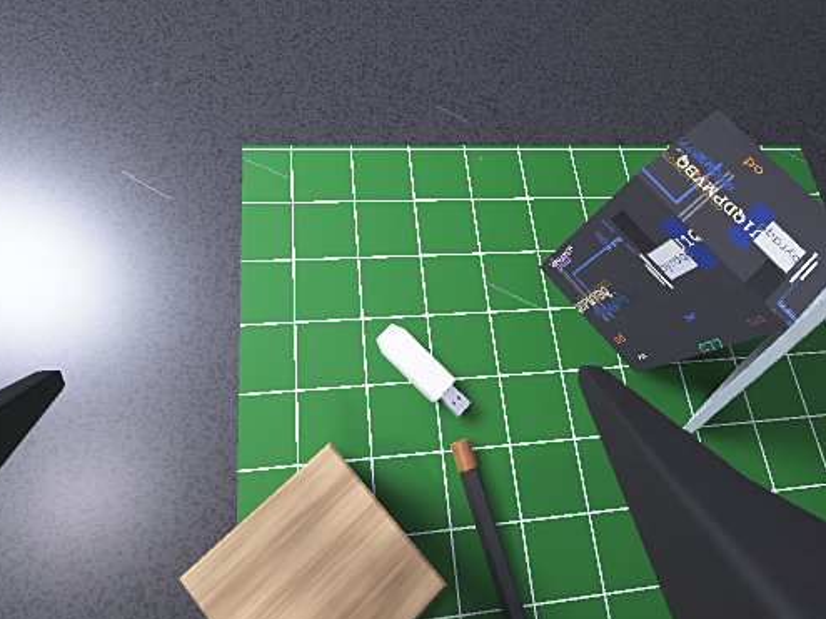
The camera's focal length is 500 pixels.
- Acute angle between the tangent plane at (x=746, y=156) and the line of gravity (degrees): 90 degrees
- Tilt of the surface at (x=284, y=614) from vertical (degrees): 90 degrees
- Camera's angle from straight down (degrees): 19 degrees
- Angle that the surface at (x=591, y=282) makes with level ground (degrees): 90 degrees
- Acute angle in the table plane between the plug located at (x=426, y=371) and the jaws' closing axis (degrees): 44 degrees
